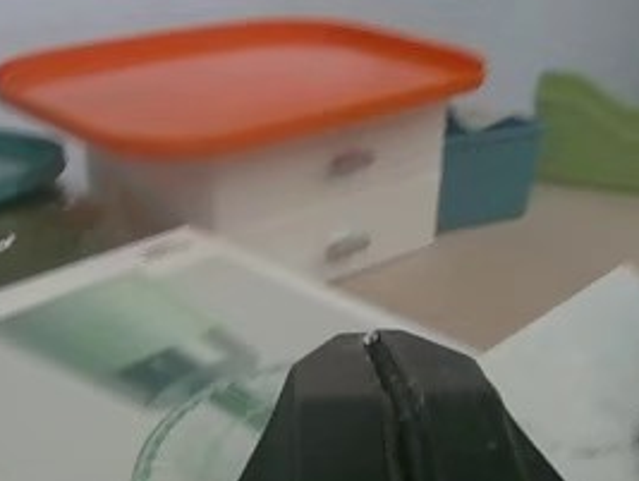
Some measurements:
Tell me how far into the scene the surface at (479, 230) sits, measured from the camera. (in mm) 623 mm
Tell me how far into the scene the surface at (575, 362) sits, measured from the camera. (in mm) 215 mm
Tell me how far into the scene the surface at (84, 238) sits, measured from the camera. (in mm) 456 mm
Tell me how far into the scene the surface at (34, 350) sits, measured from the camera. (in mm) 287 mm
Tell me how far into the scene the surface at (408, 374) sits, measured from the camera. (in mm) 81 mm
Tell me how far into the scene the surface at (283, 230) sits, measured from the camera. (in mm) 483 mm
